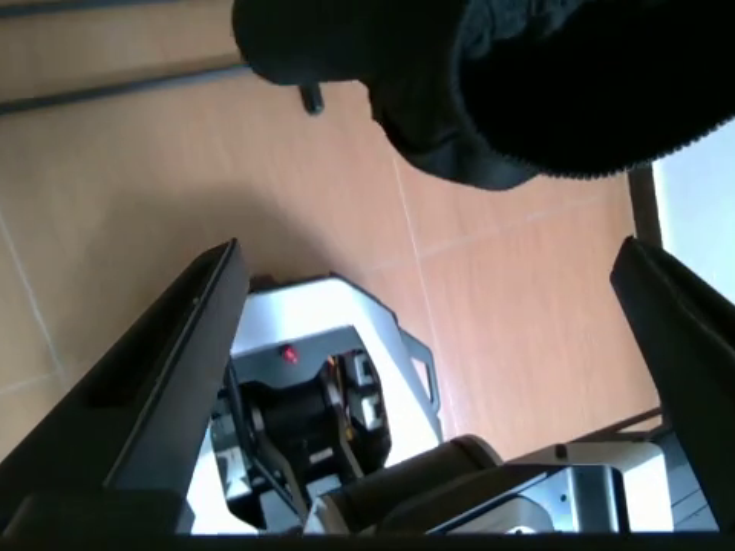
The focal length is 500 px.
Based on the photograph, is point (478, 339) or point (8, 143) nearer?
point (8, 143)

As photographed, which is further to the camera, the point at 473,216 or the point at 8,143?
the point at 473,216

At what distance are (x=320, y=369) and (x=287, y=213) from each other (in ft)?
1.29

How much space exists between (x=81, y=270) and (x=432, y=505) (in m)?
0.94

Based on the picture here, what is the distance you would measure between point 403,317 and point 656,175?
0.95 metres

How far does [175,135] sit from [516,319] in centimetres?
102.8

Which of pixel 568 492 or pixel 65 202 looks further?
pixel 65 202

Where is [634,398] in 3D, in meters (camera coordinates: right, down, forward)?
(0.916, 0.424, 1.679)

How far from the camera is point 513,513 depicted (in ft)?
1.25

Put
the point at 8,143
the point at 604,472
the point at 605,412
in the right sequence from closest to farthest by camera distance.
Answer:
the point at 604,472
the point at 8,143
the point at 605,412

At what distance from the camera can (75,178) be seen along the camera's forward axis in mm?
1043

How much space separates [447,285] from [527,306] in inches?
11.36

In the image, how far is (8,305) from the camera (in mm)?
1007

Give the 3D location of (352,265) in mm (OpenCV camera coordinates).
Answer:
(-37, -26, 1274)

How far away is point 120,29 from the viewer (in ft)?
3.48

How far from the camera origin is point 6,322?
100.7 centimetres

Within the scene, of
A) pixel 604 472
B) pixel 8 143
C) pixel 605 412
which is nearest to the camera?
pixel 604 472

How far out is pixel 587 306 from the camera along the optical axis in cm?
158.0

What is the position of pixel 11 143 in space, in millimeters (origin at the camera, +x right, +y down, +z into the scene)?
(-683, -255, 1002)

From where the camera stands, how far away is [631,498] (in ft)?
1.32

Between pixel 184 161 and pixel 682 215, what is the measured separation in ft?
4.70

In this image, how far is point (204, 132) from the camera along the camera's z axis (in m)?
1.13

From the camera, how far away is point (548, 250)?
4.967 feet
